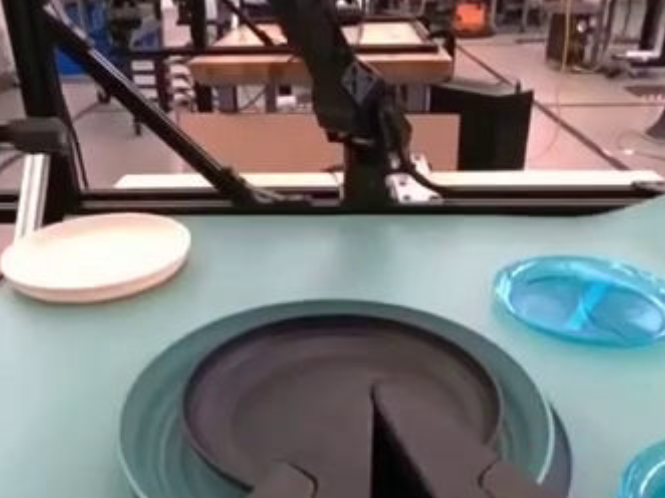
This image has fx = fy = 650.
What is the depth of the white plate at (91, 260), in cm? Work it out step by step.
Real size ≈ 17.9 cm
Edges: (3, 273), (189, 242)
Size in pixels = √((189 − 3)² + (273 − 242)²) = 189 px
Distance = focal length × real size ÷ size in pixels = 650 × 17.9 ÷ 189 = 61.6 cm
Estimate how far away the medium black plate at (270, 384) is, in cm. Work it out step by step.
Real size ≈ 19.1 cm
Edges: (186, 418), (480, 364)
Size in pixels = √((480 − 186)² + (418 − 364)²) = 299 px
Distance = focal length × real size ÷ size in pixels = 650 × 19.1 ÷ 299 = 41.5 cm
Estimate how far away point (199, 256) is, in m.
0.672
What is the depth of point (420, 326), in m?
0.458
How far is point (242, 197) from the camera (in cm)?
77.7
